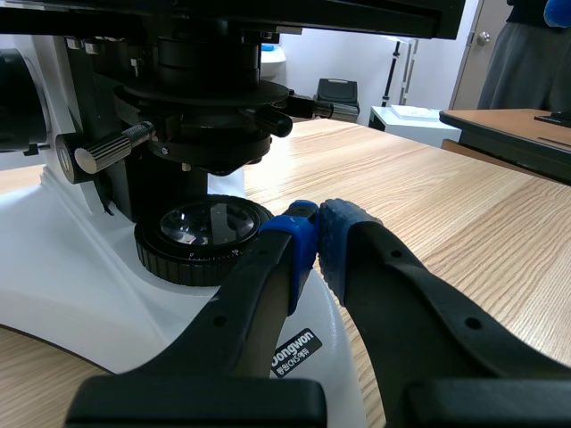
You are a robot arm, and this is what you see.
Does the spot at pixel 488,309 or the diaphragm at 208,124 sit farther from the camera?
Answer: the spot at pixel 488,309
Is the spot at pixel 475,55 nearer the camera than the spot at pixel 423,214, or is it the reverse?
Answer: the spot at pixel 423,214
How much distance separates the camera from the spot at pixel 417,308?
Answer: approx. 7.5 cm
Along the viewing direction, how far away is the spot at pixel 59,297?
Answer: approx. 15.9 cm
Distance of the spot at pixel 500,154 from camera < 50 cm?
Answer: no
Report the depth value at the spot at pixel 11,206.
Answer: approx. 20.9 cm
